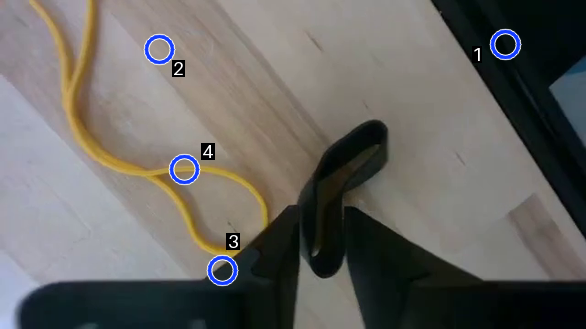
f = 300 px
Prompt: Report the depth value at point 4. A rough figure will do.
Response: 11 centimetres.

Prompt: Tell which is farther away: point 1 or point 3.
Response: Point 1.

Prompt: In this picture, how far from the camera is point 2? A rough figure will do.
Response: 11 centimetres.

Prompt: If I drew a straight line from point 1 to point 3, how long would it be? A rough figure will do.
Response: 13 centimetres.

